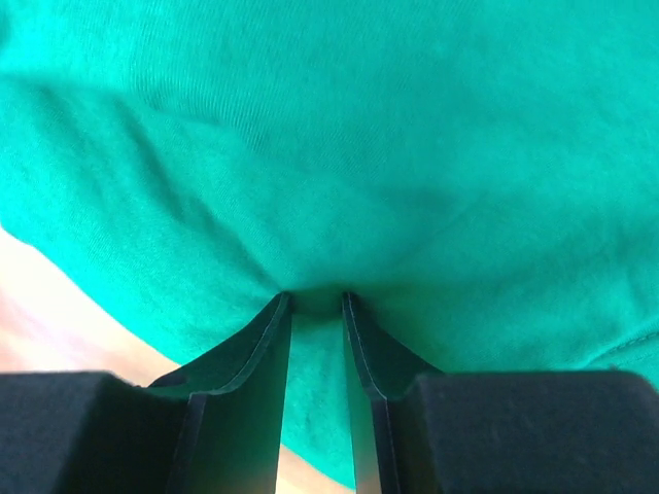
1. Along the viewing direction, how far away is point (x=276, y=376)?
Estimated at 111 mm.
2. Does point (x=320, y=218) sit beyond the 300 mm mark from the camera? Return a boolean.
false
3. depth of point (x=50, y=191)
Close to 170 mm.
